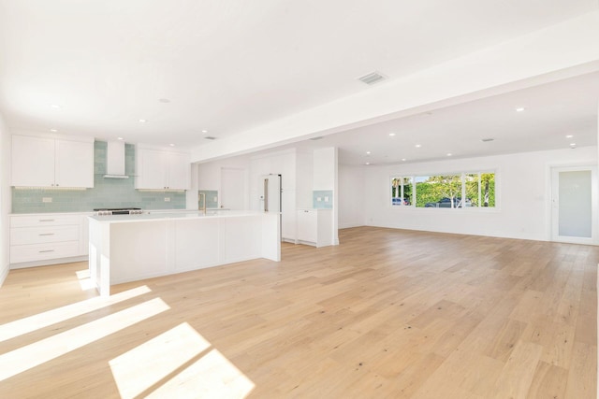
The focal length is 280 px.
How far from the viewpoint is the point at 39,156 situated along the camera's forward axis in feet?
17.7

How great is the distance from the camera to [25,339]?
2408 mm

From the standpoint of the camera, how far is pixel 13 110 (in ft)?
13.6

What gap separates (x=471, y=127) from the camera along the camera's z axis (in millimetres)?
5184

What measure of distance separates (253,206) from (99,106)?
5.15 m

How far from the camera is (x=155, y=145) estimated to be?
6809mm

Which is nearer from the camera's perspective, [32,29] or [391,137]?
[32,29]

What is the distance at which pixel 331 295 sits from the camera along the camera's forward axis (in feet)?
11.4

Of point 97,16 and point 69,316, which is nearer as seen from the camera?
point 97,16

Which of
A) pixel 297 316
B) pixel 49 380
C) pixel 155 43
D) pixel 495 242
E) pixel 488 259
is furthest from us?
pixel 495 242

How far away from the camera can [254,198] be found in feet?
28.5

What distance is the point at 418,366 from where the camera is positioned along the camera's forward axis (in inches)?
80.3

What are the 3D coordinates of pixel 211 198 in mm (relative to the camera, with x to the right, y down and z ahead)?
(-2556, -27, 8141)

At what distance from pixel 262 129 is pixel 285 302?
3213 mm

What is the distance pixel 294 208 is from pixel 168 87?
15.6 ft

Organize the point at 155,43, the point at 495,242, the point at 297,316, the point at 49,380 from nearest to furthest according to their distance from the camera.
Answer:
the point at 49,380, the point at 155,43, the point at 297,316, the point at 495,242

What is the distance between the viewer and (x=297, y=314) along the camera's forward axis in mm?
2908

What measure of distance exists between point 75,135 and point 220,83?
14.6ft

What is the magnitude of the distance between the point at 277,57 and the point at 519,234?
9024mm

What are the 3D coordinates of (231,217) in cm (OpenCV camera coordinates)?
(-120, 31, 499)

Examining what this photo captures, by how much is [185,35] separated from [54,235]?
16.9ft

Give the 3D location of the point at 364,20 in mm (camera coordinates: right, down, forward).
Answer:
(482, -1331, 2086)

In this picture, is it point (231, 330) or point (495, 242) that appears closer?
point (231, 330)
